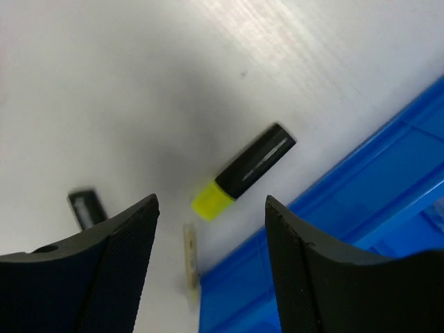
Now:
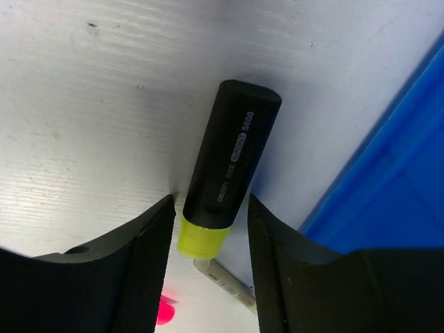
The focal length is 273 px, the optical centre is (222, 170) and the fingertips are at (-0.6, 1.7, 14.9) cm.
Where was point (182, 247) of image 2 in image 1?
[200, 203]
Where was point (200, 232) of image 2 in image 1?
[219, 195]
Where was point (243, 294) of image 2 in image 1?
[195, 272]
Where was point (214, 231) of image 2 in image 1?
[225, 199]
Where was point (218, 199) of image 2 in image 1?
[242, 178]
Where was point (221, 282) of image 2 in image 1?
[192, 252]
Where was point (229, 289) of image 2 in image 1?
[192, 263]
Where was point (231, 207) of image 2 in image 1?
[244, 187]
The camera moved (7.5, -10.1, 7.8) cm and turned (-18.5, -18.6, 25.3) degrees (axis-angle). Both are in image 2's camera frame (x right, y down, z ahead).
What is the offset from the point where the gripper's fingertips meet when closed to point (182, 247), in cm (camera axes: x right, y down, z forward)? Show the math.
In image 1: (200, 203)
Lens distortion: small
With the camera's turn undone = (200, 203) rotated by (18.5, 18.6, -25.3) degrees = (285, 102)
Shift in y = 102 - 247 = -145 px
Pixels from centre = 102 - 170 = -68 px
Depth = (focal length * move down - pixels from centre * move ahead) / shift = (273 * (-10.1) - (-68) * 7.8) / (-145) = (-2757.3 - (-530.4)) / (-145) = -2226.9 / (-145) = 15.4 cm
Right of the camera = (x - centre x) * depth / focal length = (182 - 222) * 15.4 / 273 = -2.3 cm
Down from the camera = (y - centre y) * depth / focal length = (247 - 170) * 15.4 / 273 = 4.3 cm
Offset = (right, down, depth) - fingertips = (-2.3, 4.3, 15.4) - (-0.6, 1.7, 14.9) = (-1.7, 2.6, 0.5) cm
Between the fingers? no
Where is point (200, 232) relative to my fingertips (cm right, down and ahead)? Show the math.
In image 1: (219, 195)
Lens distortion: small
With the camera's turn undone = (219, 195) rotated by (18.5, 18.6, -25.3) degrees = (301, 85)
Shift in y = 85 - 232 = -147 px
Pixels from centre = 85 - 170 = -85 px
Depth = (focal length * move down - pixels from centre * move ahead) / shift = (273 * (-10.1) - (-85) * 7.8) / (-147) = (-2757.3 - (-663)) / (-147) = -2094.3 / (-147) = 14.2 cm
Right of the camera = (x - centre x) * depth / focal length = (200 - 222) * 14.2 / 273 = -1.1 cm
Down from the camera = (y - centre y) * depth / focal length = (232 - 170) * 14.2 / 273 = 3.2 cm
Offset = (right, down, depth) - fingertips = (-1.1, 3.2, 14.2) - (-0.6, 1.7, 14.9) = (-0.5, 1.5, -0.7) cm
Between the fingers? yes
